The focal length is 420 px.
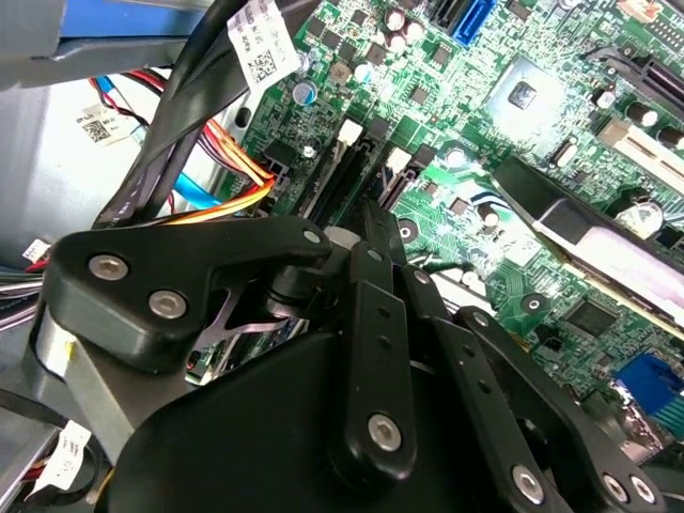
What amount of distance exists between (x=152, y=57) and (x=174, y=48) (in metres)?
0.010

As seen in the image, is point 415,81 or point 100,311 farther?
point 415,81

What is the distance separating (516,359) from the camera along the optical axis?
10.9 cm

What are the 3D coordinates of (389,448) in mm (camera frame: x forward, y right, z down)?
(61, 7, 28)

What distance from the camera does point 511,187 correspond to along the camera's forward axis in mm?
132

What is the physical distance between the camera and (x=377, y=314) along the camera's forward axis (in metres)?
0.090

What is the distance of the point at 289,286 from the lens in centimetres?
10.8

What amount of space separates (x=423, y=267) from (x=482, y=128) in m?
0.066

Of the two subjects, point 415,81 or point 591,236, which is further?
point 415,81

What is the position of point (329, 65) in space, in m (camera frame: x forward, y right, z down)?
(0.160, -0.004, -0.071)

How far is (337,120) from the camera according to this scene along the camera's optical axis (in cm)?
16.9

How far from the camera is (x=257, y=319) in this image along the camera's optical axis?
0.108 metres

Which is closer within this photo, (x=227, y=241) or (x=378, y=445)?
(x=378, y=445)

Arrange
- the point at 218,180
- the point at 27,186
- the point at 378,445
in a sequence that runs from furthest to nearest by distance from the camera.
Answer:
the point at 27,186, the point at 218,180, the point at 378,445

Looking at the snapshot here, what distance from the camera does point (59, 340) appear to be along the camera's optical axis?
72mm

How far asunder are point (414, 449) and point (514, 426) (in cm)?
2.6

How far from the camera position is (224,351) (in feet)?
0.676

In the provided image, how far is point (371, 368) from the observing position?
74 mm

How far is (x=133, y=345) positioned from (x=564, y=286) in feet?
0.636

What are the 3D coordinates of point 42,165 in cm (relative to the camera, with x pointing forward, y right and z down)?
(20.2, -14.4, -4.3)

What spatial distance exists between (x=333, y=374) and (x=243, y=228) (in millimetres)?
43

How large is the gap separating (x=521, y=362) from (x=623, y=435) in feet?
0.497

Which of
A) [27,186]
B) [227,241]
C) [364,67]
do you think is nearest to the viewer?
[227,241]
